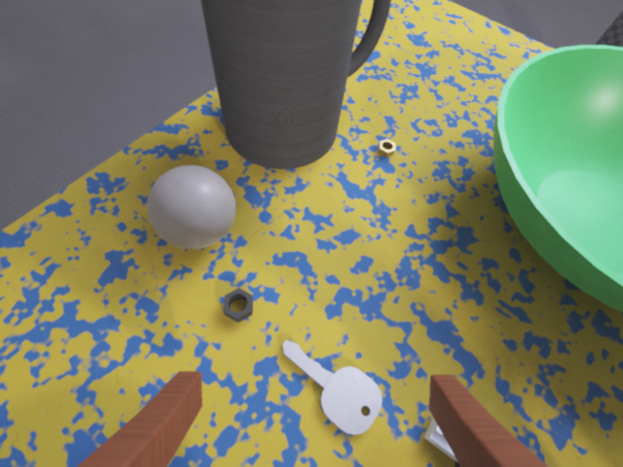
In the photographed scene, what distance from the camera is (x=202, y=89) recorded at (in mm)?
1218

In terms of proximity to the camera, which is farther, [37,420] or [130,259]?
[130,259]

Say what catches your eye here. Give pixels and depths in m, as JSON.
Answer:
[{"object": "ball", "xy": [191, 207], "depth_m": 0.150}, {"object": "nut", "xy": [232, 298], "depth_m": 0.164}, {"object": "key", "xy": [341, 392], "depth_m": 0.149}, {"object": "mug", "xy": [286, 72], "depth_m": 0.153}]

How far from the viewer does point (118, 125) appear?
1.110 m

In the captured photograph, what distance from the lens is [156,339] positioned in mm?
157

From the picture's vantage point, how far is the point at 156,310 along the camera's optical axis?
0.163 m

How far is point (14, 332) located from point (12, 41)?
1633 mm

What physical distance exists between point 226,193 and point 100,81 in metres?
1.339

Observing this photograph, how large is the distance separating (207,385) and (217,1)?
0.155m

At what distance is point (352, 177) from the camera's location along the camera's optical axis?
0.210 m

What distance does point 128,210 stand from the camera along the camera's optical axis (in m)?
0.188

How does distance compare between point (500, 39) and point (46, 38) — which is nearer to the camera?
point (500, 39)

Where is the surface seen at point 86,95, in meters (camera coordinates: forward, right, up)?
(1.162, -0.745, 0.455)

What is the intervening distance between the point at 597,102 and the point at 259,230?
22.2 cm

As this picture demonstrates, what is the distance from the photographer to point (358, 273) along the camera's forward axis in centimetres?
18.0

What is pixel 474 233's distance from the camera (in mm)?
198

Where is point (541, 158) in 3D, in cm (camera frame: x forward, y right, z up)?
(22.2, 14.5, 4.8)

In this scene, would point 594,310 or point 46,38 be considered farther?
point 46,38
